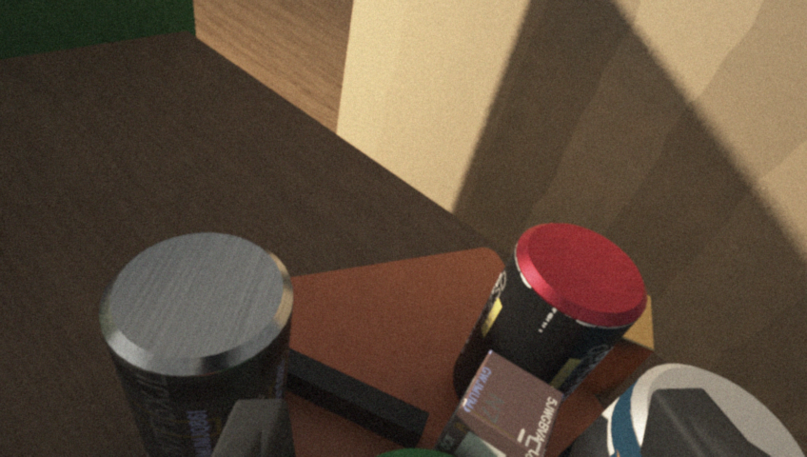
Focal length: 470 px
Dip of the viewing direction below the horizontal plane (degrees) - 41 degrees
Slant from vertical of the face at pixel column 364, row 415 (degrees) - 0 degrees
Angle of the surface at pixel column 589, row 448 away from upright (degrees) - 0 degrees
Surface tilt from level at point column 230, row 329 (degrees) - 0 degrees
